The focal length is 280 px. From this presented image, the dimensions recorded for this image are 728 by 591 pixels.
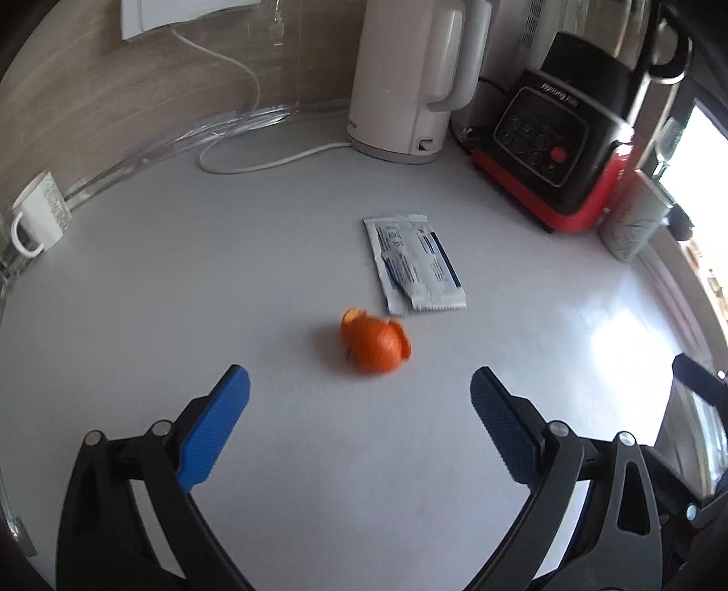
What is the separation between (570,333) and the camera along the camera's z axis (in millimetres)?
217

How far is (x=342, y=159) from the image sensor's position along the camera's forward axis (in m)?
0.337

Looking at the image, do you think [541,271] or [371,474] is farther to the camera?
[541,271]

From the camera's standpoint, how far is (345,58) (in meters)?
0.363

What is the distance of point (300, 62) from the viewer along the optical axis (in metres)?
0.335

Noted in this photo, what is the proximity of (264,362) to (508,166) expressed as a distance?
1.190 feet

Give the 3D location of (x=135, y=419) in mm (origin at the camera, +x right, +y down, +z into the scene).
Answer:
(-160, 88, 138)

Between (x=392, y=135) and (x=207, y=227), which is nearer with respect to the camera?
(x=207, y=227)

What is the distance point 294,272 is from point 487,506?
230 mm

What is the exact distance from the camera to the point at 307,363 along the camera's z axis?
18.2 cm

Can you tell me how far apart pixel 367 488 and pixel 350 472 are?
15 mm

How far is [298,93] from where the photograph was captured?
15.12 inches

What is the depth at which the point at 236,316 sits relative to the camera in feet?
0.643

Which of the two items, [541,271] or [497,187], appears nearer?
[541,271]

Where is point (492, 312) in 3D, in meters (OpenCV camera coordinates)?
(0.114, 0.014, 0.222)

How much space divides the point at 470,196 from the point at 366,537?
36.2 cm

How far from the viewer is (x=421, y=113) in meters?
0.285

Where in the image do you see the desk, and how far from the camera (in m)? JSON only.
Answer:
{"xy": [181, 318], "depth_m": 0.189}
